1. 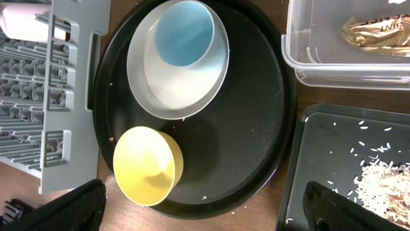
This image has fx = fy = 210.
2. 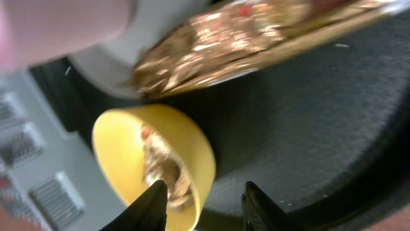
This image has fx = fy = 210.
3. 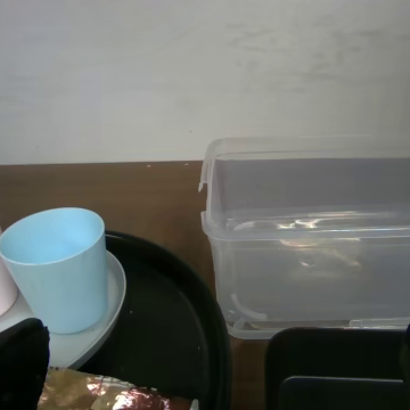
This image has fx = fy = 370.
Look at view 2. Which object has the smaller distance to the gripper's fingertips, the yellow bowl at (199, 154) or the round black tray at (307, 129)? The yellow bowl
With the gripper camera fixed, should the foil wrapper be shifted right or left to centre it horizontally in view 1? Left
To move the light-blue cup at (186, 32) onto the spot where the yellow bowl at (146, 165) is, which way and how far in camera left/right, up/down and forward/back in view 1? 76 millimetres to the left, 196 millimetres down and 92 millimetres forward
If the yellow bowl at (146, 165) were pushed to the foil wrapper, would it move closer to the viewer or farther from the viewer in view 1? Closer
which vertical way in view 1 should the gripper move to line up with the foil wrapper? Up
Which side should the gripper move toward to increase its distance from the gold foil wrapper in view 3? Right
